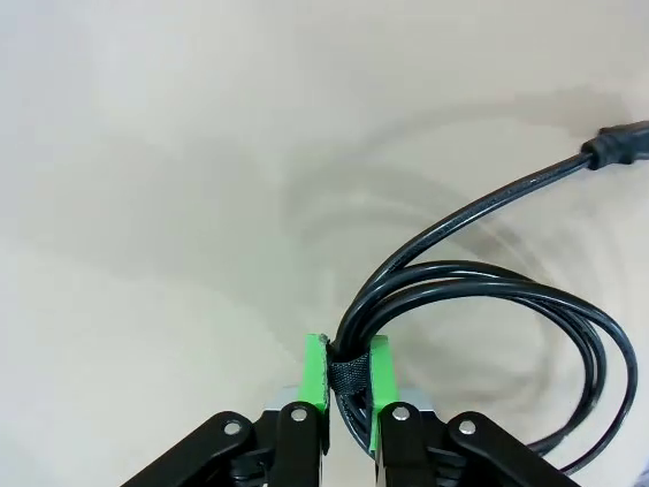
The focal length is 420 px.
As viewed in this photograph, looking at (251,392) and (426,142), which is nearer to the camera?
(426,142)

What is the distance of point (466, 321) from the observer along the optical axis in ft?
0.625

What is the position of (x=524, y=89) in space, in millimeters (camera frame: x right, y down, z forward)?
(88, -69, 162)

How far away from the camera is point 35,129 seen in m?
0.156

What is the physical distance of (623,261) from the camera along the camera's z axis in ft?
0.610

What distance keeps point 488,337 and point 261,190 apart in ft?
0.425

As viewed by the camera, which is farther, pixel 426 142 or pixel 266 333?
pixel 266 333

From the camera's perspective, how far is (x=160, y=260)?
176mm

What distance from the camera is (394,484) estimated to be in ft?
0.257

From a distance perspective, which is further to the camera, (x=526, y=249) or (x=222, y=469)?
(x=526, y=249)

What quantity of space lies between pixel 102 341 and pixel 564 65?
0.259m

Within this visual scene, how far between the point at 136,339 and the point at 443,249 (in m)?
0.151

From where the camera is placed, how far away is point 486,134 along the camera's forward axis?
0.167 m

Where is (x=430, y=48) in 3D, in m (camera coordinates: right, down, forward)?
(0.044, -0.081, 0.157)

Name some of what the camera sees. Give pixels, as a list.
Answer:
- tie band (350, 366)

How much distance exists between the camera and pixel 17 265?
172 mm

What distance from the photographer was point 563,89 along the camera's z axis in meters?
0.162

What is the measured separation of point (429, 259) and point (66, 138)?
0.566 ft
